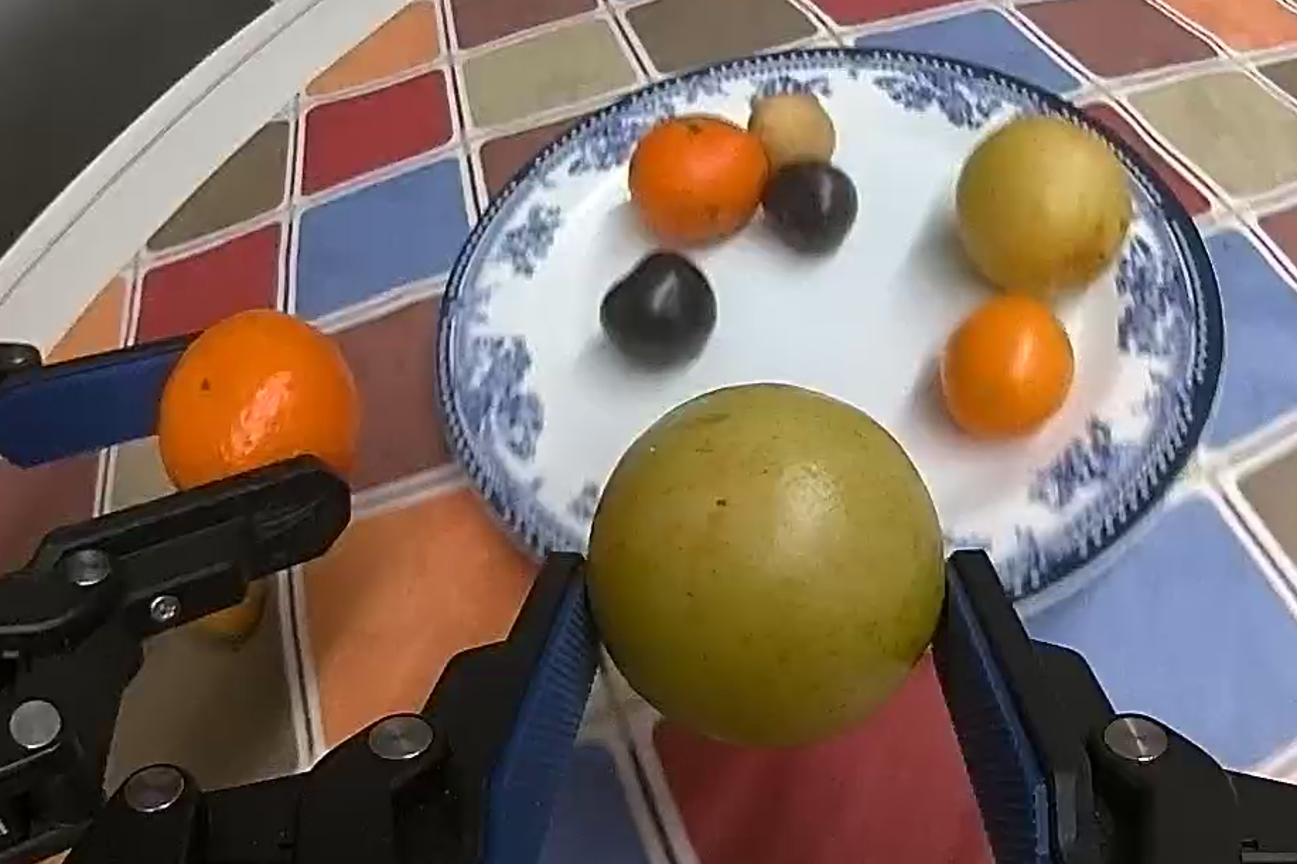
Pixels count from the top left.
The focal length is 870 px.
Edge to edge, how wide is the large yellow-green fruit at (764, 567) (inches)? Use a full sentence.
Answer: The span of the large yellow-green fruit at (764, 567) from edge to edge is 2 inches.
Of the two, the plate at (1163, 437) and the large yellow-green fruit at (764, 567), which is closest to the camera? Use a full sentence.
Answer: The plate at (1163, 437) and the large yellow-green fruit at (764, 567) differ in depth, and the closer of them is the large yellow-green fruit.
